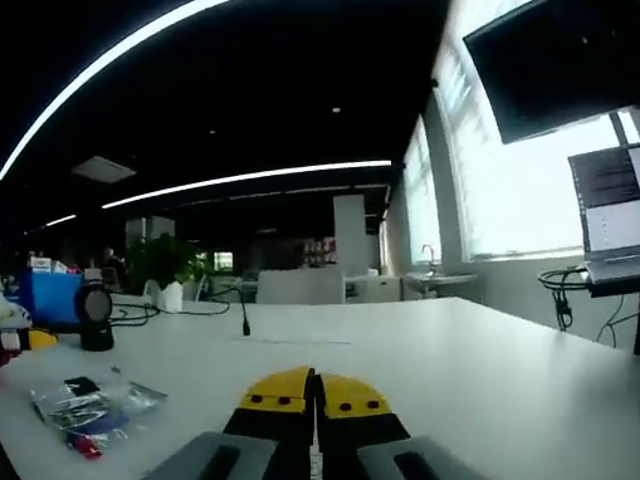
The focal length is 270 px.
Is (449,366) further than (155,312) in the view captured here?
No

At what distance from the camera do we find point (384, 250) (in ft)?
17.735

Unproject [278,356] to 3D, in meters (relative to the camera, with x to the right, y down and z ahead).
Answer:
(-0.077, 0.214, 0.454)

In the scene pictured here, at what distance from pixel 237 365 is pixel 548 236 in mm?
1471

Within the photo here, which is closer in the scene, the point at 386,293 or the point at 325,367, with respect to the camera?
the point at 325,367

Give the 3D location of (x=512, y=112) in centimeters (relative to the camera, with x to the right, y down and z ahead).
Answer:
(46.6, -31.4, 46.8)

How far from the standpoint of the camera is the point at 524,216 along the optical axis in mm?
1221

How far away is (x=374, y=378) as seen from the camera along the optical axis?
1.088ft

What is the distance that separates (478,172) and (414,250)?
7.513 feet

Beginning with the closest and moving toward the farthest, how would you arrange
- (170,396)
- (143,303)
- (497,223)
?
(170,396) → (143,303) → (497,223)

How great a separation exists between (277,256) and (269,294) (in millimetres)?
4066

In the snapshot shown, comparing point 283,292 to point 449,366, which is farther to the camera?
point 283,292

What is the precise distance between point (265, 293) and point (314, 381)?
1226mm

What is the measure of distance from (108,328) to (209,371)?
261 millimetres

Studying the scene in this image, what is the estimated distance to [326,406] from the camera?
0.077 m

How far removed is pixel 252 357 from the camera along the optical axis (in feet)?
1.444

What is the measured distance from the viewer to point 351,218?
18.010ft

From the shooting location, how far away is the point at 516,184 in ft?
4.215

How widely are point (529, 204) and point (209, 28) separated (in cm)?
269.2

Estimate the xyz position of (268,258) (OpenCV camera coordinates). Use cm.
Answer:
(-103.2, 36.5, 527.3)

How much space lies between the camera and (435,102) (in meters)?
2.369

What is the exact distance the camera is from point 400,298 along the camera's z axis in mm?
2826

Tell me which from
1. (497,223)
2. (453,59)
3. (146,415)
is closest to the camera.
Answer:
(146,415)
